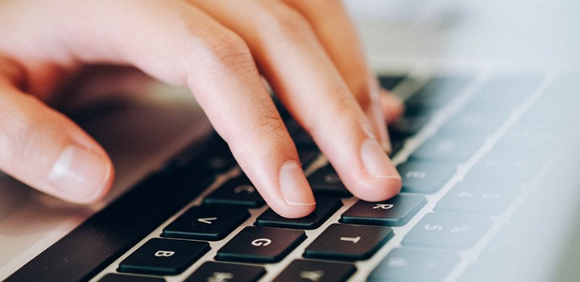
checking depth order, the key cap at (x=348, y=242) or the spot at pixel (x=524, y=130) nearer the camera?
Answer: the key cap at (x=348, y=242)
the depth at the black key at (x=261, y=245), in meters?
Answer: 0.260 meters
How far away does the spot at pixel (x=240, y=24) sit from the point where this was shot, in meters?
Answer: 0.322 meters
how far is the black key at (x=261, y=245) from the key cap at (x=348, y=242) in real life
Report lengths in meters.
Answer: 0.021 meters
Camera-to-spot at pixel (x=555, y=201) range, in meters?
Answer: 0.268 meters
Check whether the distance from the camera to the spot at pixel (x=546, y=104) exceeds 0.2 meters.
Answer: yes
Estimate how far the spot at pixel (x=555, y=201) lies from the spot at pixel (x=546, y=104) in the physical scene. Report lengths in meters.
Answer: 0.071 meters
